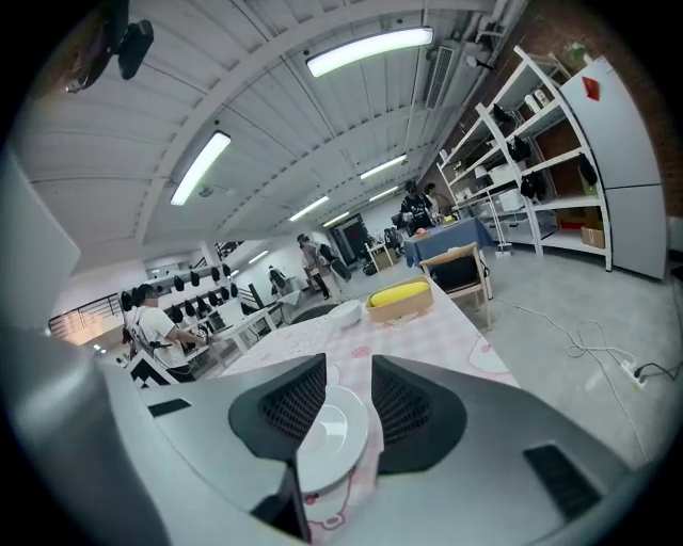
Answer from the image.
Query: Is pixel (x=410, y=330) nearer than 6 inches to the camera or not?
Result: No.
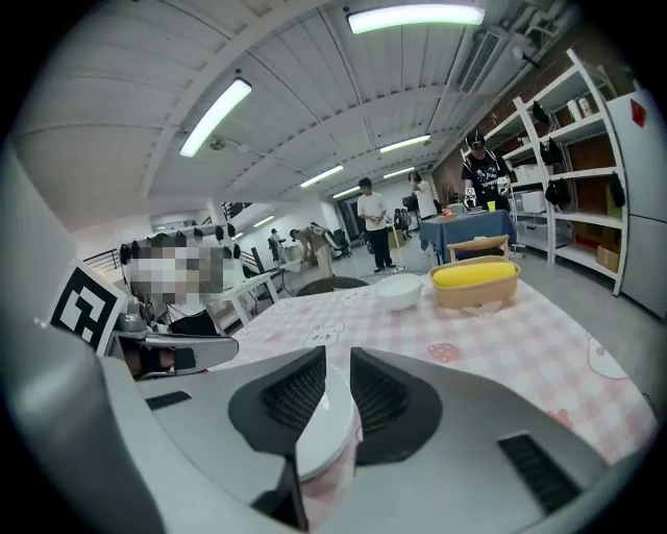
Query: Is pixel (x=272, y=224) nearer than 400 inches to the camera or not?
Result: Yes.
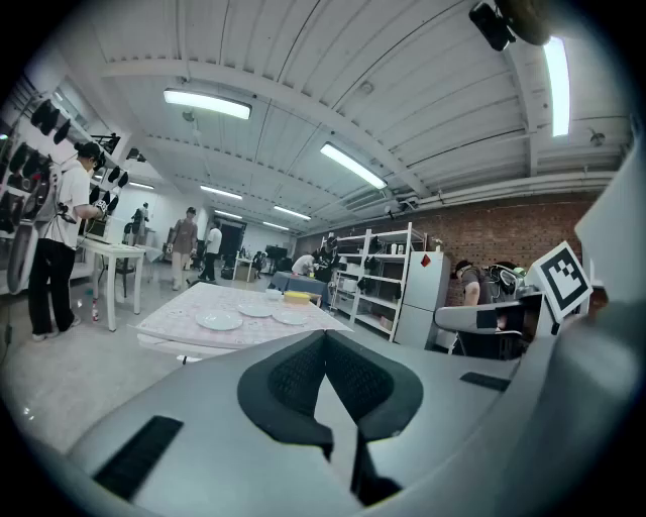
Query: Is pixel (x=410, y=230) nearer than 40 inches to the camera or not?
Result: No.
